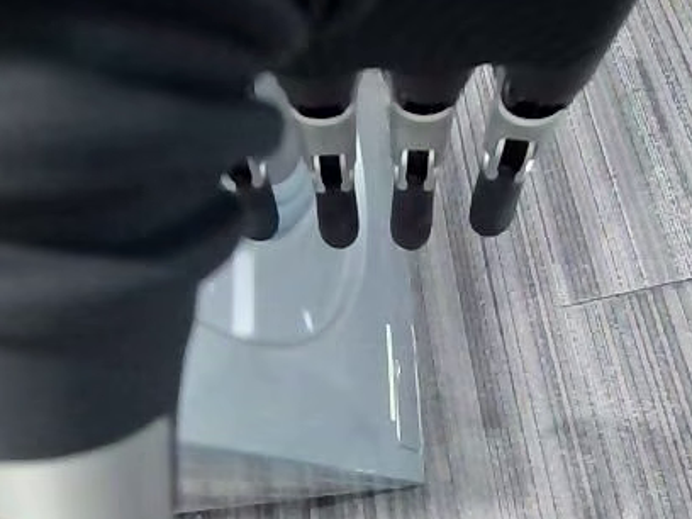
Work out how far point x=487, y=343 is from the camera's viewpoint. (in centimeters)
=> 56.2 centimetres
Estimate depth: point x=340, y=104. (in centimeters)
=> 14.2 centimetres
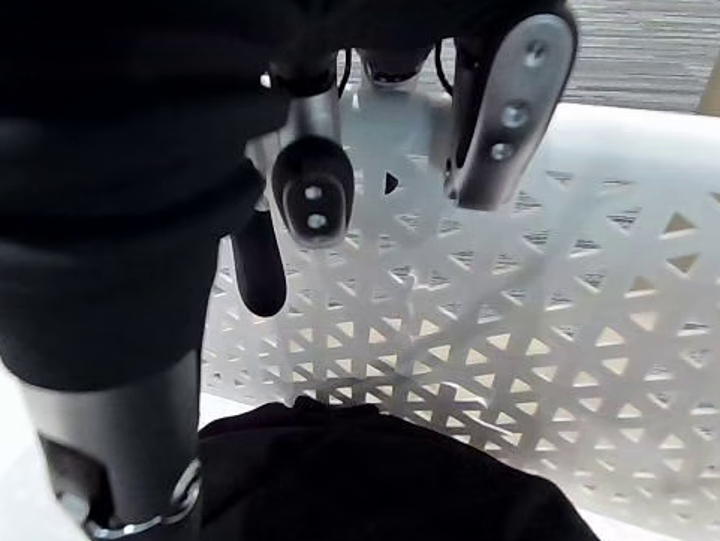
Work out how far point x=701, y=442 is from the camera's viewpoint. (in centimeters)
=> 20.6 centimetres
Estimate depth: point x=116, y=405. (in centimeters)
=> 6.6 centimetres
